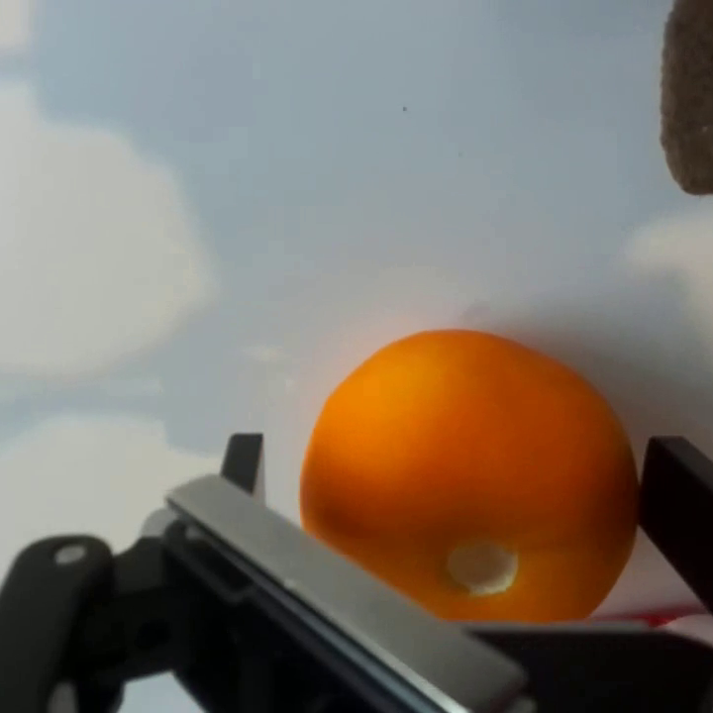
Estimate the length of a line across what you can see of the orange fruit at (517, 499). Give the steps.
Physical span ≈ 7.4 cm
Opposite edges: (334, 390), (625, 564)
Span in the image = √((625 − 334)² + (564 − 390)²) = 339 px
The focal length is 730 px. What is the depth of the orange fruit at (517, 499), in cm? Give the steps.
Distance = focal length × physical span ÷ span in the image = 730 × 7.4 ÷ 339 = 15.9 cm
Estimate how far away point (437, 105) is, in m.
0.163
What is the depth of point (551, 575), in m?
0.153
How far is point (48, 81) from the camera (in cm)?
17.1
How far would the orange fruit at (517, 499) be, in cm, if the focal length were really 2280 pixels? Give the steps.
Distance = focal length × physical span ÷ span in the image = 2280 × 7.4 ÷ 339 = 49.8 cm
